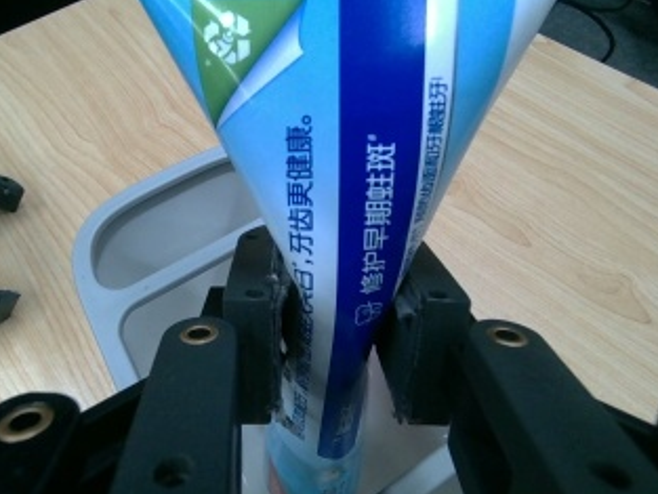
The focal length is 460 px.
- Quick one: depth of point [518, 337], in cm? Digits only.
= 7.4
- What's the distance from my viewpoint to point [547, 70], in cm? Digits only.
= 34.7
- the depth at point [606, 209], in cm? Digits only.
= 28.0
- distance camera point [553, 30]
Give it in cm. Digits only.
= 144.2
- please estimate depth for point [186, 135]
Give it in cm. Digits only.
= 30.7
